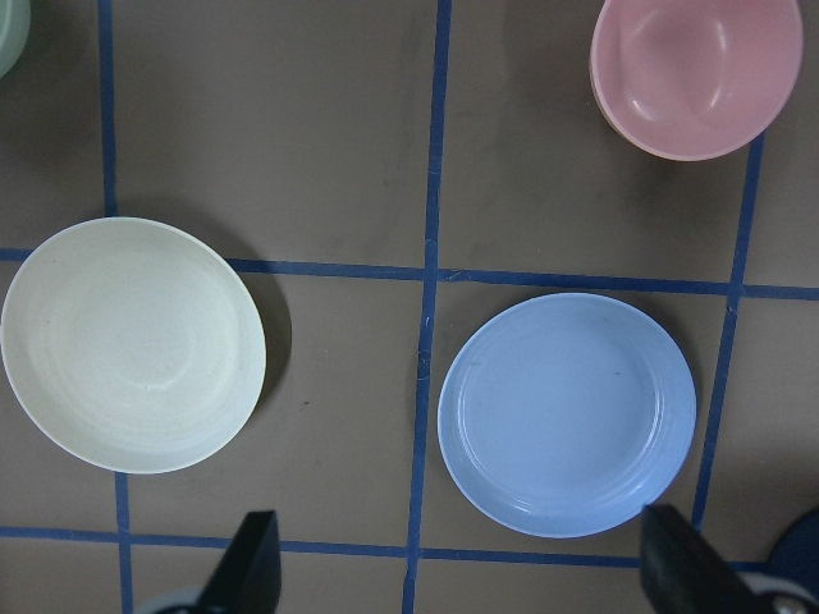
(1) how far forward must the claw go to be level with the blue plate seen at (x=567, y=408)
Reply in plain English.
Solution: The along-axis distance from the fingertips to the blue plate seen at (x=567, y=408) works out to 31.4 cm.
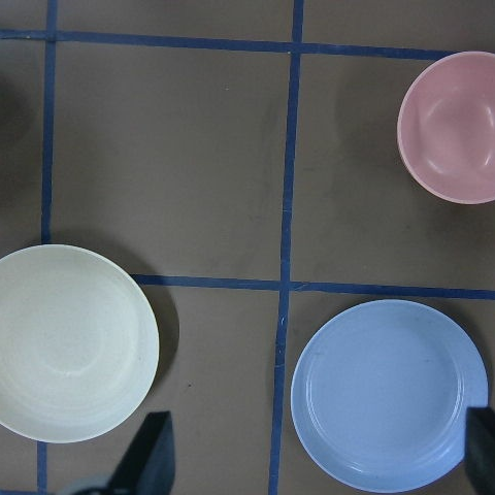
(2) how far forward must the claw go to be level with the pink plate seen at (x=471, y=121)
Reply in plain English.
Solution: The along-axis distance from the fingertips to the pink plate seen at (x=471, y=121) works out to 33.1 cm.
